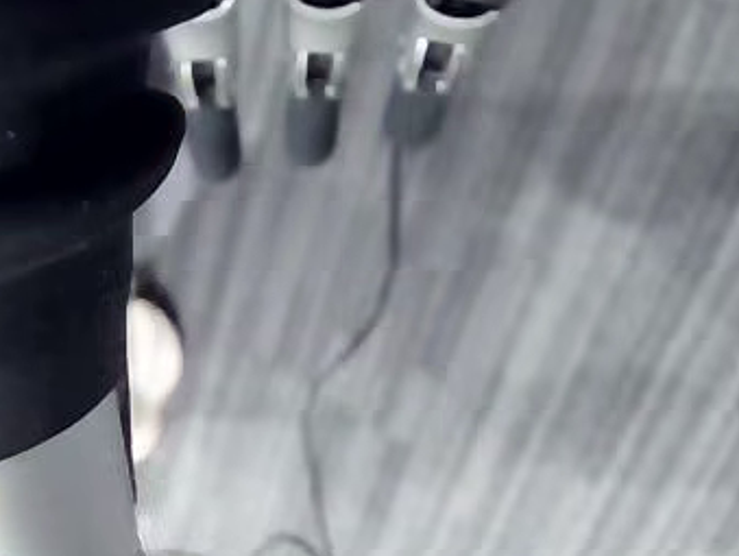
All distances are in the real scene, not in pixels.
Input: Measure how far the point at [271, 437] and the point at [694, 528] are from each other. A rough figure will do. Don't use digits.
Output: forty-four centimetres
Input: I need to know which is nearer the camera, the point at [271, 437] or the point at [703, 73].
Output: the point at [703, 73]
Input: Camera-to-point at [694, 528] range? A rough figure will do. Don't use digits.
Output: fifty-six centimetres
Input: Quick one: depth of the point at [519, 254]? A rough figure will do. Don't use digits.
Output: sixty-one centimetres
Input: Distance of the point at [672, 541] from the lens? A rough figure will do. Don't use digits.
Output: fifty-seven centimetres
